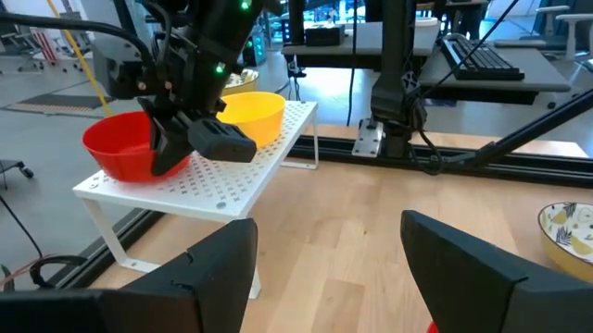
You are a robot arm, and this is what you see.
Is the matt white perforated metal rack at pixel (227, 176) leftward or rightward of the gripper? Going by the photo, left.
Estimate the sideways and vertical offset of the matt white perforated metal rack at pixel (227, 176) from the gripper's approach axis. Go 3.7 in to the left and 2.7 in down.
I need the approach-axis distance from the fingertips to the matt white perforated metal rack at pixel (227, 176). Roughly 8.9 in.
